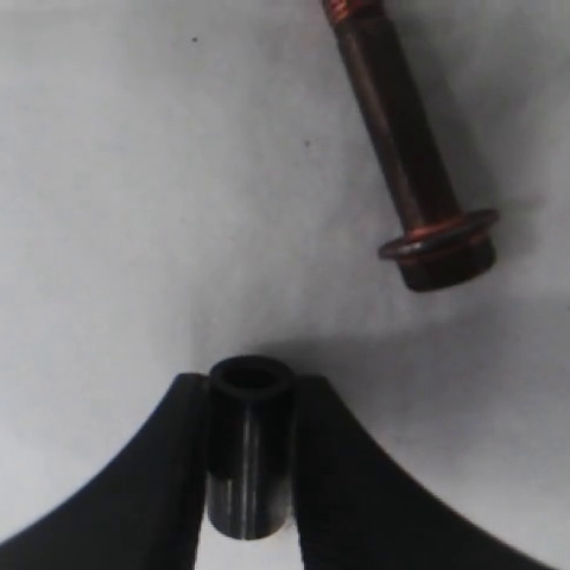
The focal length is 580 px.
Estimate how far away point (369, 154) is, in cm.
11.1
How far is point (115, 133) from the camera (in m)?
0.13
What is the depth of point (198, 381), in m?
0.11
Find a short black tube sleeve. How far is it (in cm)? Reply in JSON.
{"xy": [252, 456], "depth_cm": 10.9}
